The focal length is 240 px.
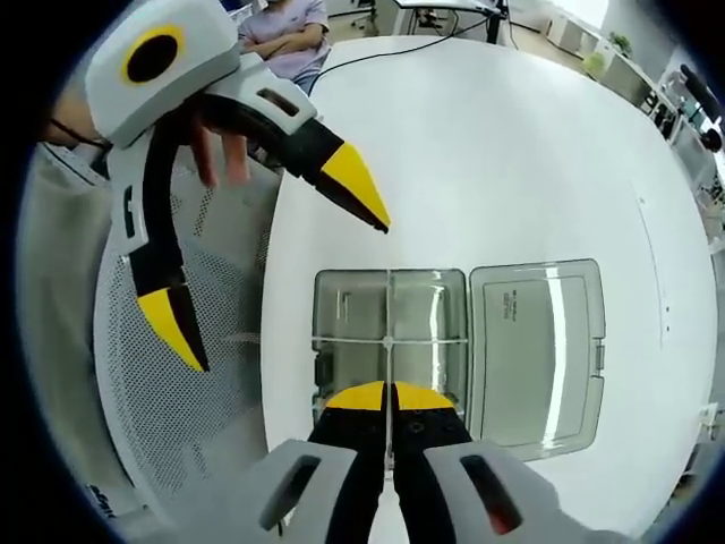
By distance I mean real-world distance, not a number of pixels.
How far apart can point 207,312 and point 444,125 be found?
371 millimetres

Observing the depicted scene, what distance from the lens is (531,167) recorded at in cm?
24.4

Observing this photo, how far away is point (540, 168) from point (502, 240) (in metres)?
0.140

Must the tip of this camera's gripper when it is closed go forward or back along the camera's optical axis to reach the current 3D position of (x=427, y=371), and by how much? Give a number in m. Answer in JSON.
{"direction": "forward", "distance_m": 0.073}

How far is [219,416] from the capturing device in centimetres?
19.1

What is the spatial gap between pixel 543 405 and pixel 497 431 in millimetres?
43

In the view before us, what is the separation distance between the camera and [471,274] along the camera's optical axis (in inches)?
6.87

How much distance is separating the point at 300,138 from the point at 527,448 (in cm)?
26.4

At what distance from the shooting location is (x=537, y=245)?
0.722 feet

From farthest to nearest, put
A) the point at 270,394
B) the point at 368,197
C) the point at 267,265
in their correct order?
the point at 267,265 → the point at 270,394 → the point at 368,197

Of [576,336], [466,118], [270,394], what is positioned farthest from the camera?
[466,118]

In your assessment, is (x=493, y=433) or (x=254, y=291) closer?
(x=493, y=433)

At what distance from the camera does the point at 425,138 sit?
265 millimetres

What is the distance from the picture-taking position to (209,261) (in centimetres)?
20.8

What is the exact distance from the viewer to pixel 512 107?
27.6 centimetres

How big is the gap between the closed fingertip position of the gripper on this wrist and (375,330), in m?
0.088

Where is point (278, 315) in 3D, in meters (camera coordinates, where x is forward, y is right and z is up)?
(0.227, -0.106, -0.041)

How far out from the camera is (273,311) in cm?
22.8

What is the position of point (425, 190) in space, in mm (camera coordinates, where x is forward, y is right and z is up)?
(245, 48, 92)

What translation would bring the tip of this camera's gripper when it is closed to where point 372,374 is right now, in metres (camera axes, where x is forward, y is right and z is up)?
(0.077, -0.019, -0.035)

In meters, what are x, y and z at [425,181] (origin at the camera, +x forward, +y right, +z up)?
(0.249, 0.049, 0.104)

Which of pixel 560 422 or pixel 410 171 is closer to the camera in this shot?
pixel 560 422

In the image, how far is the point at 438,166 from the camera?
25.3cm

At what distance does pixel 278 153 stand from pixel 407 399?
0.406 feet

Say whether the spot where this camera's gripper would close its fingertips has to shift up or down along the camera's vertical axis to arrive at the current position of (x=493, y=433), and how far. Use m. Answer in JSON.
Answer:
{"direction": "down", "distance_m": 0.073}

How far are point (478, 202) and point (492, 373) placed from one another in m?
0.175
